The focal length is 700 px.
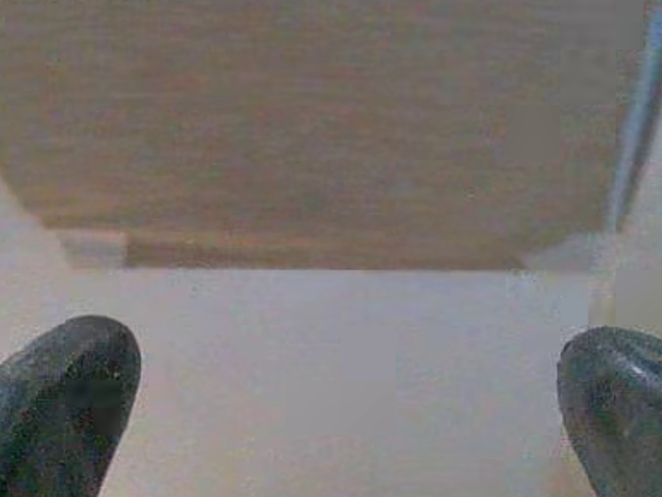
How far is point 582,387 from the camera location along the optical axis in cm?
9.9

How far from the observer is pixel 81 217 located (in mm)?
396

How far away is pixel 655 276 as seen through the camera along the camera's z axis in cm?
39.5

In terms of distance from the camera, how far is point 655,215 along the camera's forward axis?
0.37 meters

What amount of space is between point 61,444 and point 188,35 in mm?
277

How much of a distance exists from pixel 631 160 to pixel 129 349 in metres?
0.31

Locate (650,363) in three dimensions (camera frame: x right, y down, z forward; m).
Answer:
(0.039, 0.014, 0.085)

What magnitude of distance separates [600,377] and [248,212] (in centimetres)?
30.3

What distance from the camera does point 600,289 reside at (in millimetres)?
405

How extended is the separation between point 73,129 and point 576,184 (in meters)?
0.26

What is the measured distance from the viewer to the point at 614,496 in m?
0.09

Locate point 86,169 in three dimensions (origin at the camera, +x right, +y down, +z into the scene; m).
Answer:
(-0.132, -0.043, 0.372)

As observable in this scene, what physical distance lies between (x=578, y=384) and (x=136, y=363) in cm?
6.5

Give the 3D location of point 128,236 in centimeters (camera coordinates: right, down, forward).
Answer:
(-12.0, -0.7, 40.8)

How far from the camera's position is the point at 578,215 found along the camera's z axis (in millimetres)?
369

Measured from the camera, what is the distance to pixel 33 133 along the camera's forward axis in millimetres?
359

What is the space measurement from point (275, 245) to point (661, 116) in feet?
0.67

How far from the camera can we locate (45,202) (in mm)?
387
